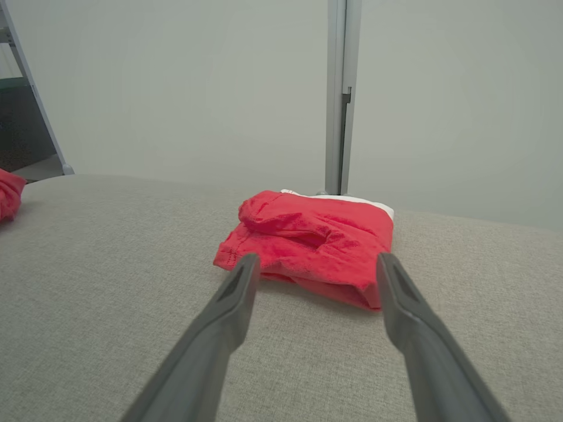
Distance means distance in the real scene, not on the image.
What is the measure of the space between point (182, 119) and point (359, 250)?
784 millimetres

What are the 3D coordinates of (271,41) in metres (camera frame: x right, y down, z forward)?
(-0.021, -0.387, 0.697)

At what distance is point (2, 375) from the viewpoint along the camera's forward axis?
0.678ft

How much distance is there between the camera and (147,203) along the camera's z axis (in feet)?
1.465

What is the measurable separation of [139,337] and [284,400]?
0.121m

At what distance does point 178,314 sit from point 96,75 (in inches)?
36.90

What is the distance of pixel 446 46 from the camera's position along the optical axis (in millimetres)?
566

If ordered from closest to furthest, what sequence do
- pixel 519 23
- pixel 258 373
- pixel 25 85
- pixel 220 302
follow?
pixel 220 302, pixel 258 373, pixel 519 23, pixel 25 85

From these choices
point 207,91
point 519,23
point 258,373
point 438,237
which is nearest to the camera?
point 258,373

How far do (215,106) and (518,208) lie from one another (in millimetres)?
799

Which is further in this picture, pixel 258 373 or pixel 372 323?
pixel 372 323

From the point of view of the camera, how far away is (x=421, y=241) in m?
0.320

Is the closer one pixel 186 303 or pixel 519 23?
pixel 186 303

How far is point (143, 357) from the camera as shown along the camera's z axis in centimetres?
20.5

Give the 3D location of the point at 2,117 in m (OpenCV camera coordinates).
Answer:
(-1.542, -0.515, 1.752)

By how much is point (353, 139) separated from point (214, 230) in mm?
485

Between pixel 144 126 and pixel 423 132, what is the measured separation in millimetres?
784

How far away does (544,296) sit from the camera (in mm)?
228

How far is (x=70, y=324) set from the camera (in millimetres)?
240

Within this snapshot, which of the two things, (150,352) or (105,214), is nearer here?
(150,352)

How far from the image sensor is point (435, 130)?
0.632 metres

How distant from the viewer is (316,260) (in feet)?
0.724

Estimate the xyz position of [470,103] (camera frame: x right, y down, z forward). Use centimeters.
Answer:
(39.6, -22.8, 58.5)
